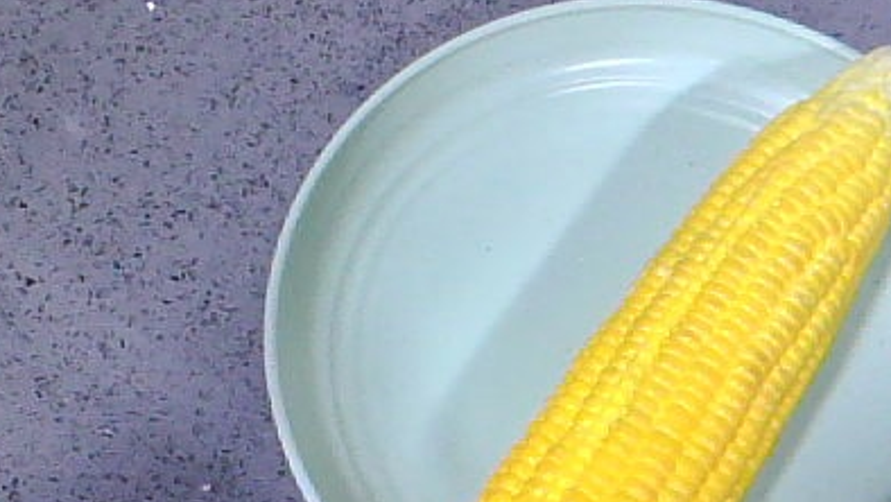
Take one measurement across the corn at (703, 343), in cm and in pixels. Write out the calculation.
True span ≈ 4.6 cm
Edges: (629, 294), (795, 405)
Span in pixels = √((795 - 629)² + (405 - 294)²) = 200 px
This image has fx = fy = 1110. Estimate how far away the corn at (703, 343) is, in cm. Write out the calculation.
Depth = focal length × true span / span in pixels = 1110 × 4.6 / 200 = 25.5 cm
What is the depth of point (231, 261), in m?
0.319
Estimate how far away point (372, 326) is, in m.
0.300
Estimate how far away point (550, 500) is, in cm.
24.4
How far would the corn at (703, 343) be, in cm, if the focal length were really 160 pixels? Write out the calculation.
Depth = focal length × true span / span in pixels = 160 × 4.6 / 200 = 3.7 cm
